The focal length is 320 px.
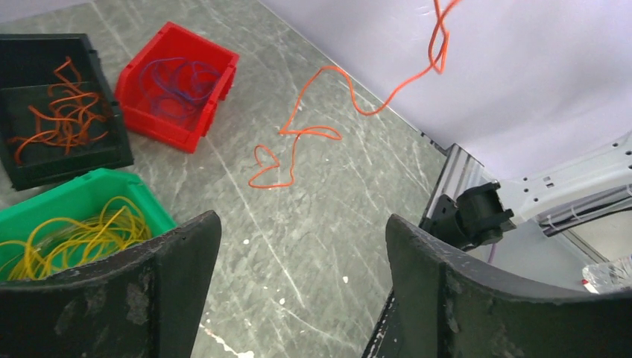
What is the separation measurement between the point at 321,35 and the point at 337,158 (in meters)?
0.37

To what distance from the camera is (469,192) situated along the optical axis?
0.52 metres

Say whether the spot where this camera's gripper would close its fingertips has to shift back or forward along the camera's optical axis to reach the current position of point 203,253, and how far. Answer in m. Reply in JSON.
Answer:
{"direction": "back", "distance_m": 0.022}

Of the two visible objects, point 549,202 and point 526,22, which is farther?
point 526,22

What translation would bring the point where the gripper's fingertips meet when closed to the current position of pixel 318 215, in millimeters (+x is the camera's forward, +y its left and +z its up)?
(375, -12, -39)

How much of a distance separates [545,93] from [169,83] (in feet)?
2.33

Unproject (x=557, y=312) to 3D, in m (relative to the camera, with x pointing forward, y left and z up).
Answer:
(0.046, -0.035, -0.019)

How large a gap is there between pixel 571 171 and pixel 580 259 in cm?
49.0

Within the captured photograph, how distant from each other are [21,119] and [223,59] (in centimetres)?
28.1

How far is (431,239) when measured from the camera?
111 mm

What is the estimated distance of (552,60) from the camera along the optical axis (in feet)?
1.96

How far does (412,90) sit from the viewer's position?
770 mm

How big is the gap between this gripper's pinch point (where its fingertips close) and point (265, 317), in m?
0.31

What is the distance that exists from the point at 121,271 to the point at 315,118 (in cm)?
58.2

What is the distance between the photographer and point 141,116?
0.44m

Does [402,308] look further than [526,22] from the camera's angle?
No

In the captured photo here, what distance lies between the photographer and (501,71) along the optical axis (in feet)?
2.14

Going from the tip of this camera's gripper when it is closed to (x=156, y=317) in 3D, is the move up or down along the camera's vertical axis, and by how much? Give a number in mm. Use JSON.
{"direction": "down", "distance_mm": 21}

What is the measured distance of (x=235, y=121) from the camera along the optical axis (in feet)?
1.82

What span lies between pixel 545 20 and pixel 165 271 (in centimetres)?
72.8

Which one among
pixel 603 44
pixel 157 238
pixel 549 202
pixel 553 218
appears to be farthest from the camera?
pixel 553 218

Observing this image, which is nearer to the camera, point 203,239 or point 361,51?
point 203,239

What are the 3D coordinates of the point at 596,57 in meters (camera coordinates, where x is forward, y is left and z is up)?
(0.565, -0.500, 0.219)

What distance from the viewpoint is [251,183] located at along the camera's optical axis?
0.50 metres

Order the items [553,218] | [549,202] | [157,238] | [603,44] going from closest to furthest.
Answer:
1. [157,238]
2. [549,202]
3. [603,44]
4. [553,218]

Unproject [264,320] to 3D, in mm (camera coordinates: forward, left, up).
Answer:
(410, 64, -178)

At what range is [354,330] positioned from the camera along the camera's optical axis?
0.45 metres
